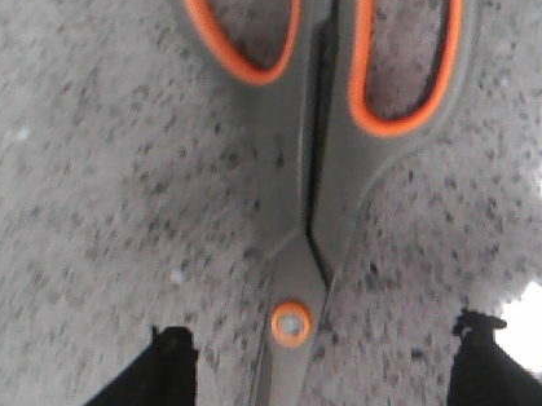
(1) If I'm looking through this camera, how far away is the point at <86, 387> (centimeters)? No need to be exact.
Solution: 20 cm
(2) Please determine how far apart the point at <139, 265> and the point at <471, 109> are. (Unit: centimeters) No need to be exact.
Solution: 10 cm
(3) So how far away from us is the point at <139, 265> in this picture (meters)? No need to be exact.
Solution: 0.19 m
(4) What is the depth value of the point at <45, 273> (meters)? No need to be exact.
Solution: 0.19 m
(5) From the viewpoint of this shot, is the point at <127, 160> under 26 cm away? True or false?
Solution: True
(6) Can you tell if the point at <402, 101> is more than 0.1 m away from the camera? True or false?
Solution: True
